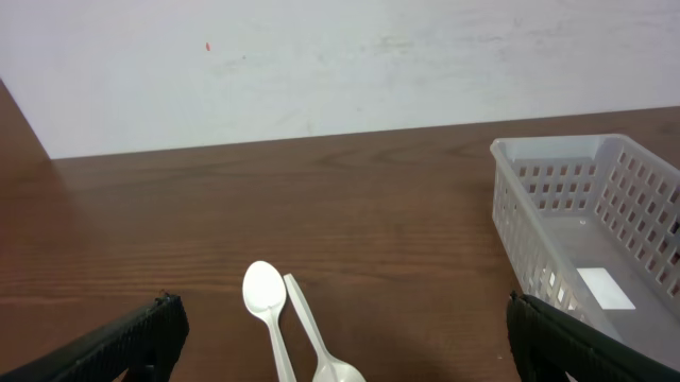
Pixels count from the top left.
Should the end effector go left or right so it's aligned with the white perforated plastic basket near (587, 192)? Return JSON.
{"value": "right"}
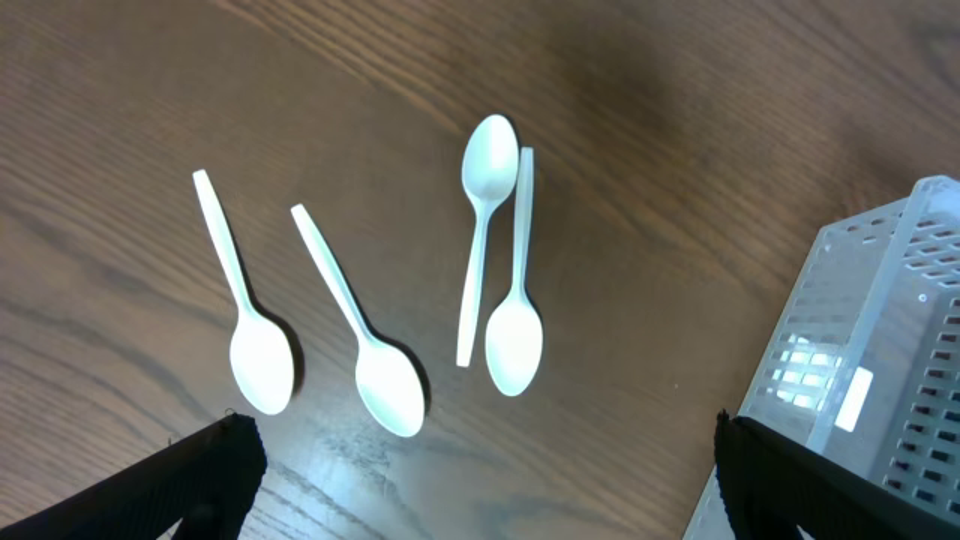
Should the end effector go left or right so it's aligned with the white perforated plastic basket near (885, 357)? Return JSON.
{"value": "right"}
